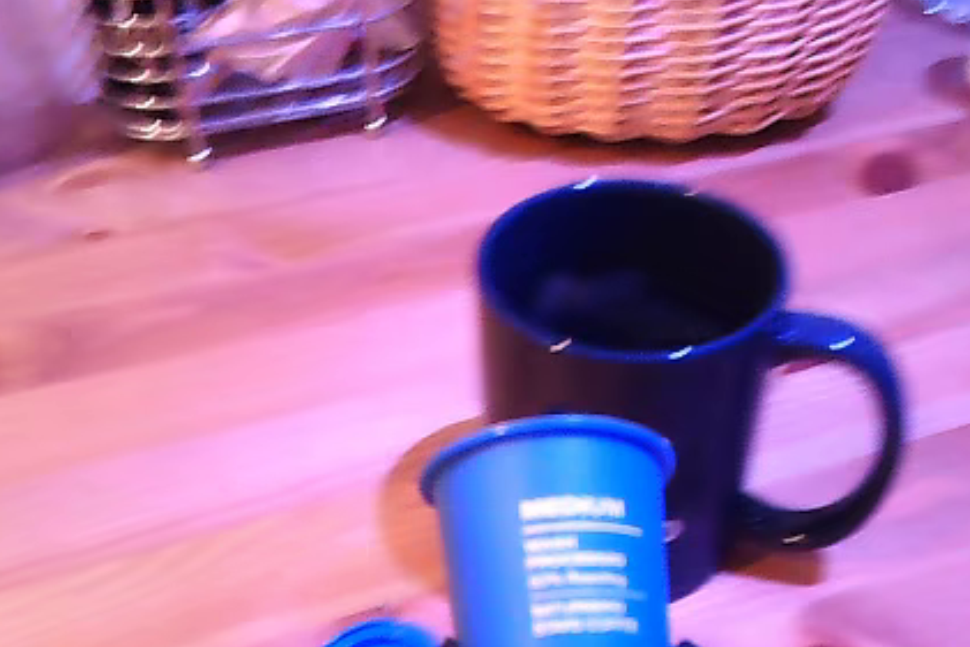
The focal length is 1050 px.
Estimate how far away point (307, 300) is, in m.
0.414
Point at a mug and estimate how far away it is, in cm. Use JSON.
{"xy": [634, 293], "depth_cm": 31.6}
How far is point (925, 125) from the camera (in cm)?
51.3
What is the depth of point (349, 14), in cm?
46.7
